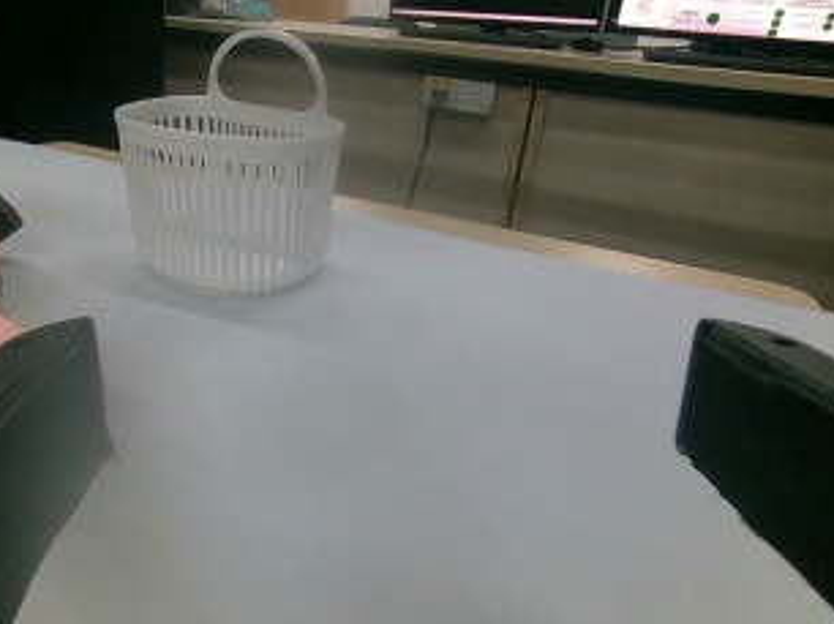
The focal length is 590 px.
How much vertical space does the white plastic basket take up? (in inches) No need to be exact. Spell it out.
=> four inches
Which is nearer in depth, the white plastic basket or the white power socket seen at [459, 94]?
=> the white plastic basket
